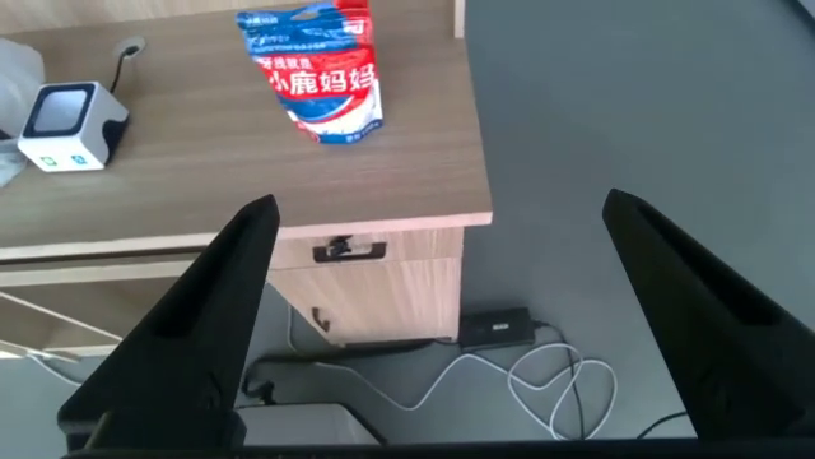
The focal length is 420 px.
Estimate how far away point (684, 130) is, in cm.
151.2
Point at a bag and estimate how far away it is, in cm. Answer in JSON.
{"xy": [310, 43], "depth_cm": 46.8}
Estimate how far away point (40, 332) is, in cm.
109.7
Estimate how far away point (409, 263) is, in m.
0.670
